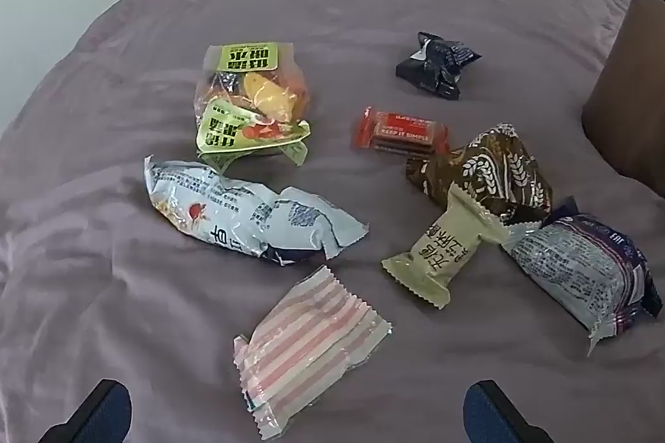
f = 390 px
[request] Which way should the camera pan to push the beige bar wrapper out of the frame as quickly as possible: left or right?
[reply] left
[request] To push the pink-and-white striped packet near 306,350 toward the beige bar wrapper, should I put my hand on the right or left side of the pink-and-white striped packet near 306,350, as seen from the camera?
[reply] left
